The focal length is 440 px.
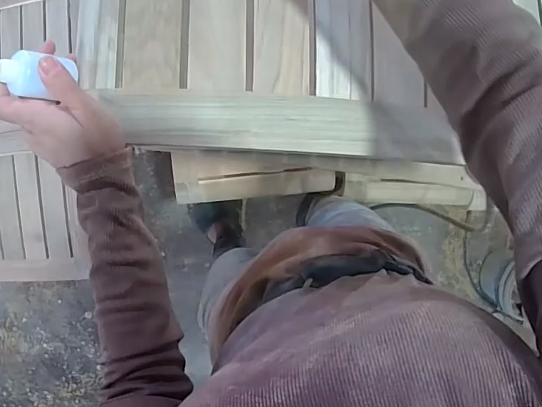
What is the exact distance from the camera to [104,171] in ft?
1.00

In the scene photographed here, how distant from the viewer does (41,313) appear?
121.8 cm

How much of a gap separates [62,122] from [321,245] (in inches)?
10.33

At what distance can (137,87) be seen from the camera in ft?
1.06

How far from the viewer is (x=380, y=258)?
1.276ft

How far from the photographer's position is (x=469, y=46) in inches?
8.22

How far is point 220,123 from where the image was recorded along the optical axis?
13.31 inches

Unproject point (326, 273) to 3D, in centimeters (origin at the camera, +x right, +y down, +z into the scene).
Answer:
(5.1, 6.2, 38.8)

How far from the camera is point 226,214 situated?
119.1 centimetres

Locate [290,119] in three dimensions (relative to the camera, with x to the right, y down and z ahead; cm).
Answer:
(1.7, -6.6, 34.5)

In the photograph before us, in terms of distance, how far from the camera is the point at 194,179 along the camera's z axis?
31.46 inches

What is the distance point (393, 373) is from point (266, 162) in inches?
25.61

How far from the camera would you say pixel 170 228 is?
4.035 ft

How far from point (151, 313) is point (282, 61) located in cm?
23.1

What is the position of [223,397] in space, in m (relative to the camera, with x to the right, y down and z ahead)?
(-0.023, 0.105, 0.222)
